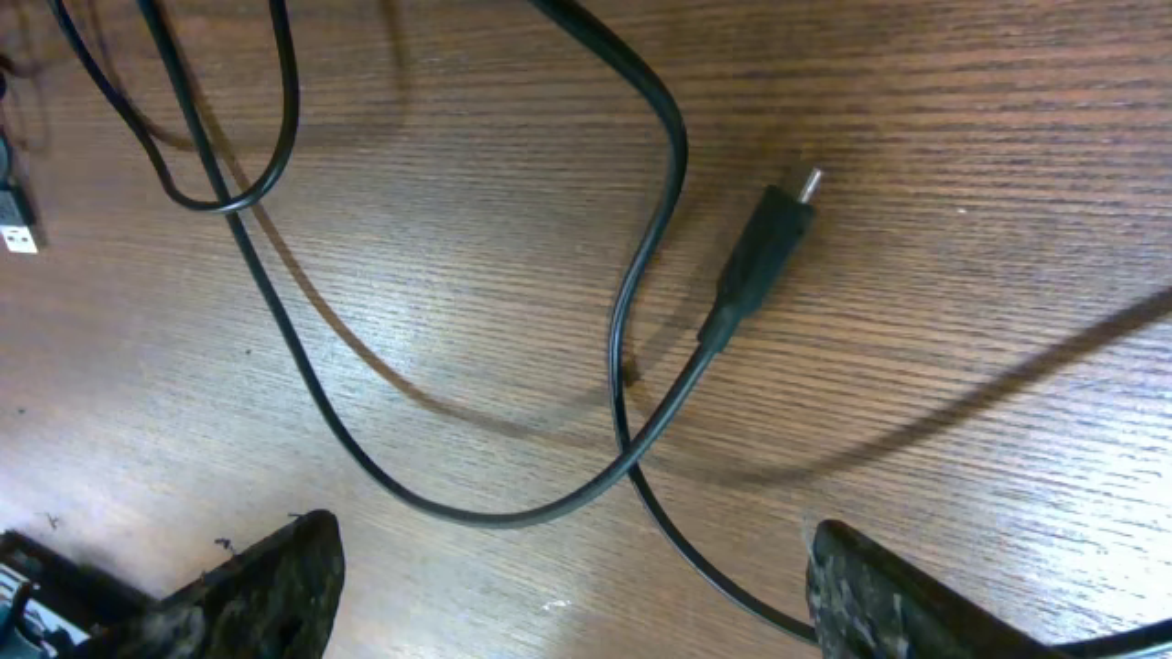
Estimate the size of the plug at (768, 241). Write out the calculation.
Real size ≈ 4.2 cm
Endpoints: (711, 348), (809, 167)
Size in the image = √((809 − 711)² + (348 − 167)²) = 206 px
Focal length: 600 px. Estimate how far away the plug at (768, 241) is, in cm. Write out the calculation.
Distance from the camera = focal length × real size ÷ size in the image = 600 × 4.2 ÷ 206 = 12.2 cm
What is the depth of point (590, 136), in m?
0.131
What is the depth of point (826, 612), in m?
0.088
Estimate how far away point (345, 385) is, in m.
0.205
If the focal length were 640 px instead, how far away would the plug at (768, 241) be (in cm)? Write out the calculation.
Distance from the camera = focal length × real size ÷ size in the image = 640 × 4.2 ÷ 206 = 13.0 cm
